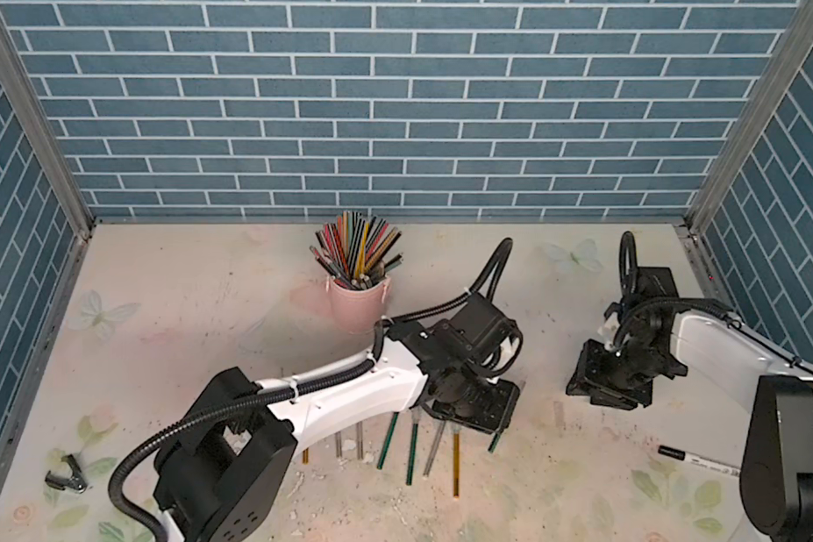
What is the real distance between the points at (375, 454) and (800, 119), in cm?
82.3
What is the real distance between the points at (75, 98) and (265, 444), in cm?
81.2
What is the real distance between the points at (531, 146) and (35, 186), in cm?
86.7
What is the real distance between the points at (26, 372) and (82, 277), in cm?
18.7
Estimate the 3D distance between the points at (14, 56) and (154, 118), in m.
0.220
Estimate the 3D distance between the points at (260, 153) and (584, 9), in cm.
57.9
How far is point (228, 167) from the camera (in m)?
1.173
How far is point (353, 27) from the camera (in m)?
0.967
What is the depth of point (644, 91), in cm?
105.8
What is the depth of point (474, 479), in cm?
91.5
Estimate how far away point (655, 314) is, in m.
0.724
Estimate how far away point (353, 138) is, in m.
1.124
